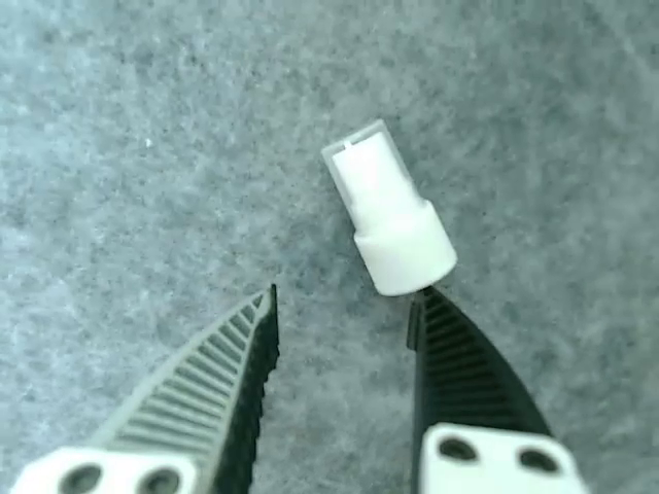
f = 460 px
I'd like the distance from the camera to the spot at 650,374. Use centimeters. 17.7 centimeters
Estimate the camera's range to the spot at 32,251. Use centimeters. 13.4 centimeters
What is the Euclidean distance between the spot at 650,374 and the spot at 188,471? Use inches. 7.1 inches
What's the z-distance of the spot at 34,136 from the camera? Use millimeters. 126 millimeters
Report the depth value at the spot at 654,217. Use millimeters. 158 millimeters
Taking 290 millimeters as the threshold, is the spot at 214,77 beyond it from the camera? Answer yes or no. no
